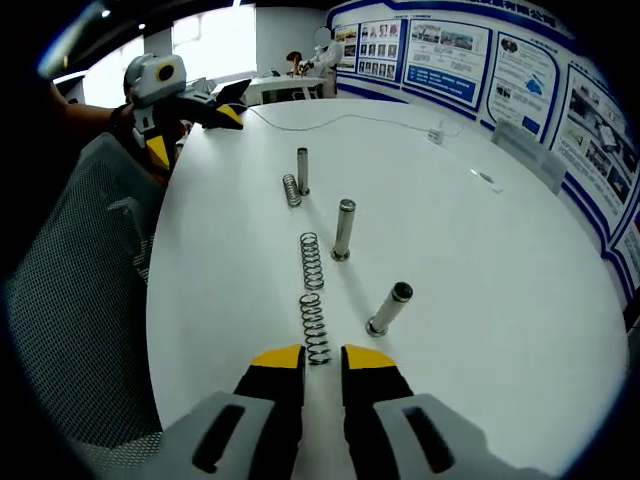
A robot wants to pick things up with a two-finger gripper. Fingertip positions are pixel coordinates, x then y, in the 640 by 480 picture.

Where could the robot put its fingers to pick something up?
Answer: [[327, 253], [355, 216]]

